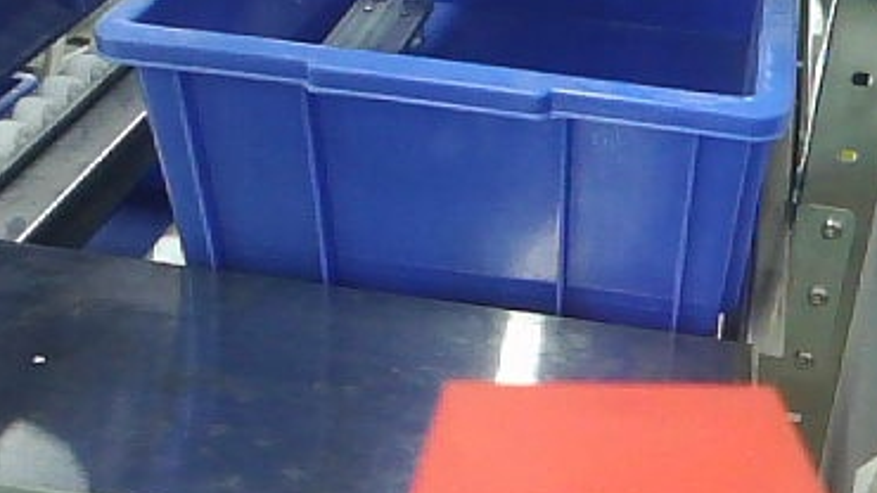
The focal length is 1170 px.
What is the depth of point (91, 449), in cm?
52.3
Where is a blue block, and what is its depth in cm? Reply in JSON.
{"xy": [560, 155], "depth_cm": 60.0}
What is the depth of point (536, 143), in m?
0.598
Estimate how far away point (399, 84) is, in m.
0.573
